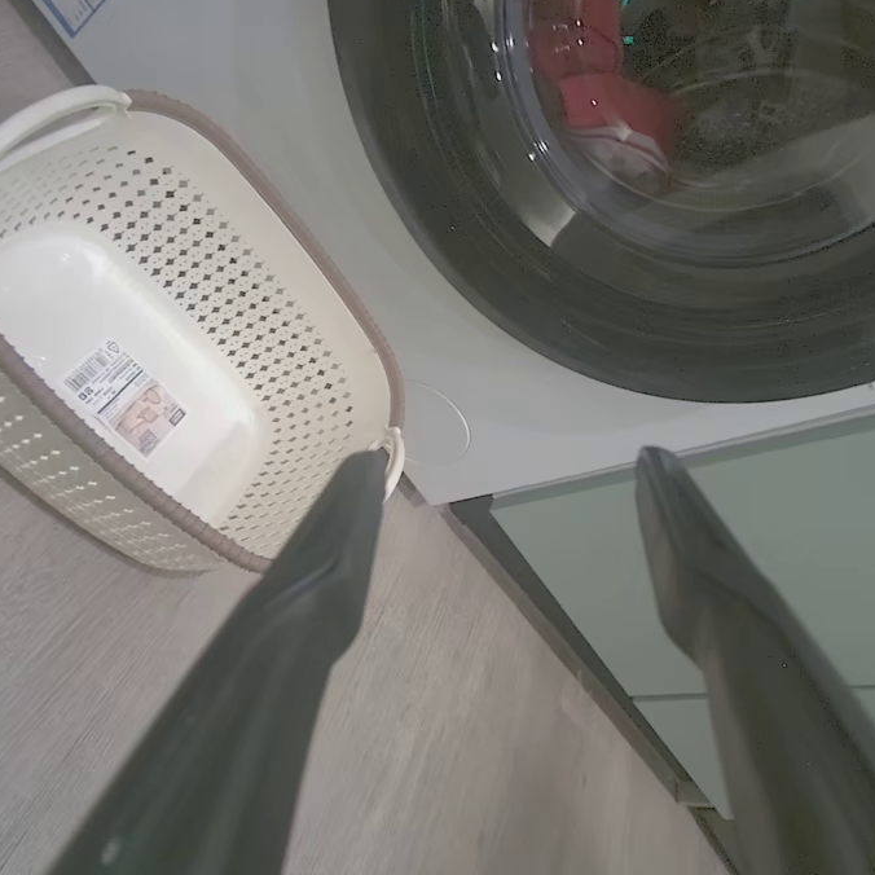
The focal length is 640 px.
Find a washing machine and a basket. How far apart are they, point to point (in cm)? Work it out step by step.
Washing machine: at (733, 193), depth ≈ 49.8 cm
Basket: at (141, 342), depth ≈ 52.8 cm
Offset in the image plane ≈ 49.9 cm
Depth offset = 52.8 − 49.8 = 3.0 cm
Straight-line distance = √(offset in the image plane² + depth offset²) = √(49.9² + 3.0²) = 50.0 cm
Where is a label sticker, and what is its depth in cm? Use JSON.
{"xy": [118, 391], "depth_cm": 50.3}
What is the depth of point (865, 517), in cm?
62.1
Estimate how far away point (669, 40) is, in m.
0.489
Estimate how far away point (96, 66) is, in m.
0.508
